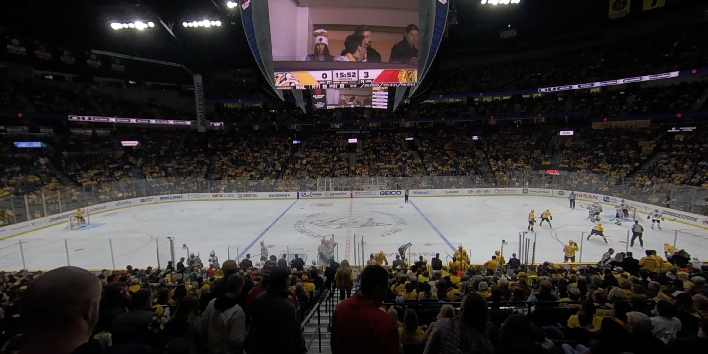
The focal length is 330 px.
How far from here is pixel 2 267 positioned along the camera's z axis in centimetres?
1105

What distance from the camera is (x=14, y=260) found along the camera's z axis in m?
11.3

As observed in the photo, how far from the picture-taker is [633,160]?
954 inches

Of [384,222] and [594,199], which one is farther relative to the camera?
[594,199]

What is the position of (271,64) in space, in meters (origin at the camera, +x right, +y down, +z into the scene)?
(-2.25, -3.05, 8.88)

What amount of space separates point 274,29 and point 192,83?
31764mm

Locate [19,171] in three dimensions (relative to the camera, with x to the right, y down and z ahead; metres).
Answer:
(-22.11, -0.38, 21.59)

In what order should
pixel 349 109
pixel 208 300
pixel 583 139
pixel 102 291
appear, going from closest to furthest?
pixel 208 300, pixel 102 291, pixel 583 139, pixel 349 109

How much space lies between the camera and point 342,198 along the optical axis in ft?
84.2

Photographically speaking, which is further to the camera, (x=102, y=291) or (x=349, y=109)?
(x=349, y=109)

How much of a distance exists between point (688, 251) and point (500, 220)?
7.13 metres

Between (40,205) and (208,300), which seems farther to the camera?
(40,205)

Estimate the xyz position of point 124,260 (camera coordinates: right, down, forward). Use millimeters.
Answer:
(-7957, 2886, 11336)

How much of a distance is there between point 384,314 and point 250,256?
9034 millimetres

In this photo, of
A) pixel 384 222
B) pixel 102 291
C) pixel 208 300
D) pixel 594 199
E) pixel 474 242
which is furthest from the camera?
pixel 594 199

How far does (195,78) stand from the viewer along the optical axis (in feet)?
98.6

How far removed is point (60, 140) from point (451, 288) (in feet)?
106

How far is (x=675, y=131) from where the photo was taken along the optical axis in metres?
24.9

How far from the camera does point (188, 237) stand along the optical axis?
14883 mm

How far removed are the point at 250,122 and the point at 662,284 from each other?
36.2 m

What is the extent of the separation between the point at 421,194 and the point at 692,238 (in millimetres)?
16358

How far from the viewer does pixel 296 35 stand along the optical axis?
9320 millimetres

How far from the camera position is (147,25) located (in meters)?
22.4
